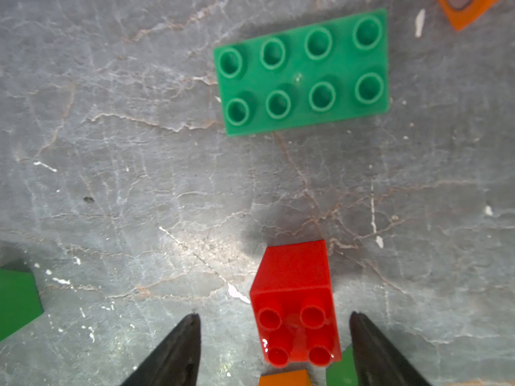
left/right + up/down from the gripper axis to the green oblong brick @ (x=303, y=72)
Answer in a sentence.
To center the green oblong brick @ (x=303, y=72) on the tool axis, the gripper moves 9 millimetres to the right and 90 millimetres up.
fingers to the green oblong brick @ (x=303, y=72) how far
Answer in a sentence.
The distance from the fingertips to the green oblong brick @ (x=303, y=72) is 96 millimetres.
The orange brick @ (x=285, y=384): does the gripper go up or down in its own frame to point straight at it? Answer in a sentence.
In the gripper's frame, the vertical direction toward the orange brick @ (x=285, y=384) is down.
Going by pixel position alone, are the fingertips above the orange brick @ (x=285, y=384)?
Yes.
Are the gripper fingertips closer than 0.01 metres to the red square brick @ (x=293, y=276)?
no
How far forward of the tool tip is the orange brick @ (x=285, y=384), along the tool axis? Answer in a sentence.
The fingertips would draw even with the orange brick @ (x=285, y=384) after a forward move of 11 millimetres.
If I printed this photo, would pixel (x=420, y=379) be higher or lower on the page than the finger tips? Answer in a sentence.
In the photo, pixel (x=420, y=379) appears lower than the finger tips.
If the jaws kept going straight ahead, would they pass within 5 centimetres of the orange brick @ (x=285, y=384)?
no
